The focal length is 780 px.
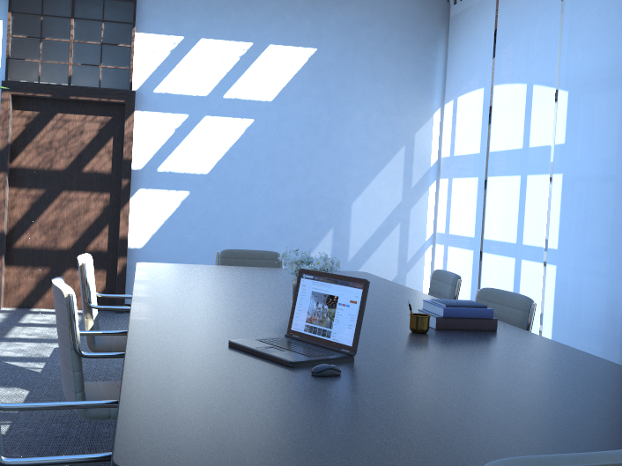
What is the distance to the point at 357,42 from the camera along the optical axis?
29.4 feet

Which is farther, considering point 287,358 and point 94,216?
point 94,216

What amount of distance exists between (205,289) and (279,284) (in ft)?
2.15

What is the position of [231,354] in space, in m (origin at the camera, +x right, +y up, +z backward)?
(-0.27, -0.42, -2.67)

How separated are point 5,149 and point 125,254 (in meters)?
1.68

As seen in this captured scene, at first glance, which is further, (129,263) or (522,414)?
(129,263)

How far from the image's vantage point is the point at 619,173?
574 cm

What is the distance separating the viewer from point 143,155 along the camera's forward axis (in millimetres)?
8518

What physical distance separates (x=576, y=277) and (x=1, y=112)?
5.90m

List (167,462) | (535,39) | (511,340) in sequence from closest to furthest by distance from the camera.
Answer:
(167,462) → (511,340) → (535,39)

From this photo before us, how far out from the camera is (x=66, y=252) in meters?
8.46

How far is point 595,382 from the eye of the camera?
261cm

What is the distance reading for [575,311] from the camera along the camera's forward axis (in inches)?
245

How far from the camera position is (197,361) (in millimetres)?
2525

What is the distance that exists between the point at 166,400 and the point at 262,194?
684 centimetres

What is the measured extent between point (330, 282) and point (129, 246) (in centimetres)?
605

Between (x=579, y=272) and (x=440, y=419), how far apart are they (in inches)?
178

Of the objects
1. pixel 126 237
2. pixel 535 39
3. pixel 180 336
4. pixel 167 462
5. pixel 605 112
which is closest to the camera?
pixel 167 462

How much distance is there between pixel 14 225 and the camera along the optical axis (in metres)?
8.32

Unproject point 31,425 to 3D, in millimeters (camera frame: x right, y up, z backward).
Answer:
(-1576, -1083, -4344)

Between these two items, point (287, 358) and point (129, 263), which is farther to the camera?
point (129, 263)

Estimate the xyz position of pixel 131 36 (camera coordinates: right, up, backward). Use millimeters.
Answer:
(-1950, 2137, -8382)

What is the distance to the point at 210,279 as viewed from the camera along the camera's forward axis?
498 cm
